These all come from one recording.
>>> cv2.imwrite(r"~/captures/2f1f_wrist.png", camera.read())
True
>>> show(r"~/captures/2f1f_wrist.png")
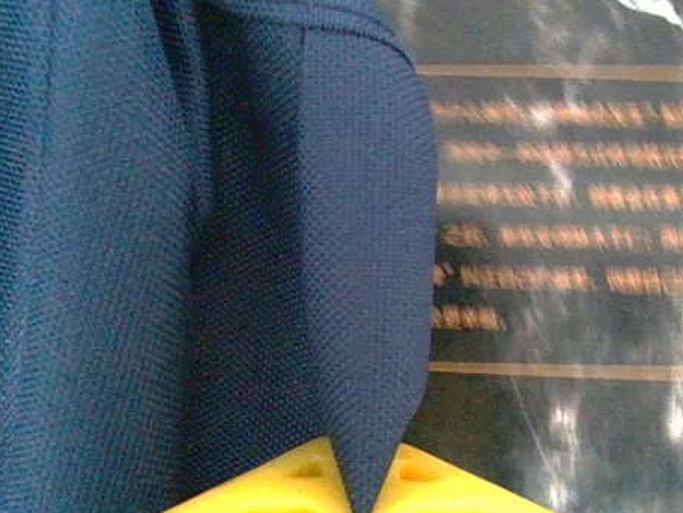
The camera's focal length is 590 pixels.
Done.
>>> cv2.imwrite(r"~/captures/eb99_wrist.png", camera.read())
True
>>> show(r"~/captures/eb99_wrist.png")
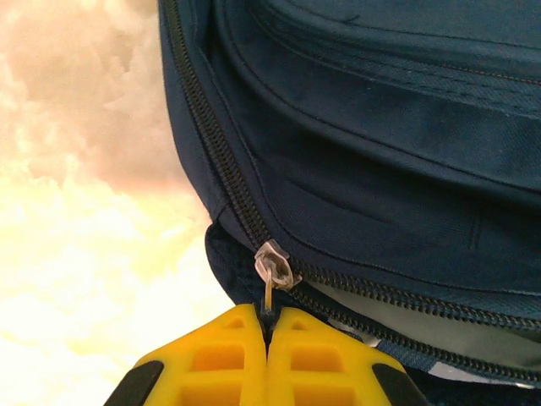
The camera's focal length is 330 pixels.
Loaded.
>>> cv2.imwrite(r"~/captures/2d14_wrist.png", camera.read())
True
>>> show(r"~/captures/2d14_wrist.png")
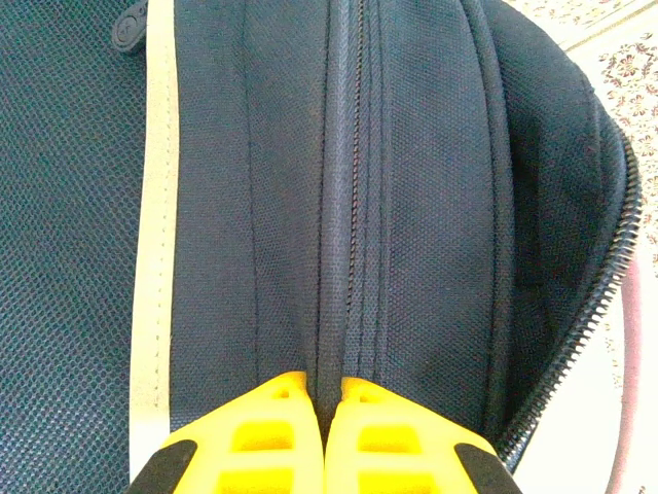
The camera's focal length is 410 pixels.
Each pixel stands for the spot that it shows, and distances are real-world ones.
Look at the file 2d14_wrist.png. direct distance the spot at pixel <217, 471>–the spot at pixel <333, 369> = 31 mm
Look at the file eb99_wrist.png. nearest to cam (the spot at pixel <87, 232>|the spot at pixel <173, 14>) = the spot at pixel <173, 14>
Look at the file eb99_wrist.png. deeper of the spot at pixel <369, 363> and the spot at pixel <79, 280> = the spot at pixel <79, 280>
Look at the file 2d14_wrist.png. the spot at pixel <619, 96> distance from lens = 597 mm
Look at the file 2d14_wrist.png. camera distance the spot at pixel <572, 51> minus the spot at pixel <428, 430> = 557 mm
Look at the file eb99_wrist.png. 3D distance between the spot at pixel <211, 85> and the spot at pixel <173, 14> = 37 mm
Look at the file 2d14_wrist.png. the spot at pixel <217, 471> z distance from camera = 56 mm
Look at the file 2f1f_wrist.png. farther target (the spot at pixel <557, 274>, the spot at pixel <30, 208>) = the spot at pixel <557, 274>
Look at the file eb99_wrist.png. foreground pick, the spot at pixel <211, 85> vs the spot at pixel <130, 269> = the spot at pixel <211, 85>
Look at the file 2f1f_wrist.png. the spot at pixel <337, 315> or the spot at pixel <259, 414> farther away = the spot at pixel <259, 414>
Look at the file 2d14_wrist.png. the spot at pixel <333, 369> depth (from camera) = 82 mm
